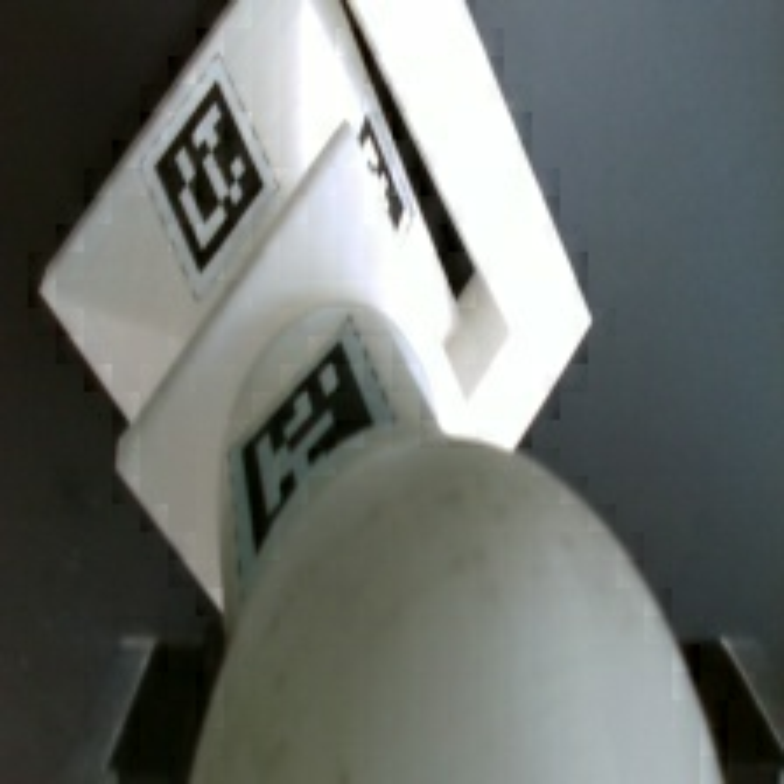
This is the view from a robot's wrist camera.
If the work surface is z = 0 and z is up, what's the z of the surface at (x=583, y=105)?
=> 0.0 inches
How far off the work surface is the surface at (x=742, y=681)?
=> 4.9 inches
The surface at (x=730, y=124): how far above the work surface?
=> 0.0 inches
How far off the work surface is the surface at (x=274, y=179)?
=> 1.0 inches
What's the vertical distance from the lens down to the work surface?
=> 6.5 inches
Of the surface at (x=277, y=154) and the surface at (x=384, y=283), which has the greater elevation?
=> The surface at (x=384, y=283)
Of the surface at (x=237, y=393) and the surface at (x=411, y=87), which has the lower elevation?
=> The surface at (x=411, y=87)
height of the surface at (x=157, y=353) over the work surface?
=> 0.9 inches
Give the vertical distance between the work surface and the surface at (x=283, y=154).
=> 0.9 inches
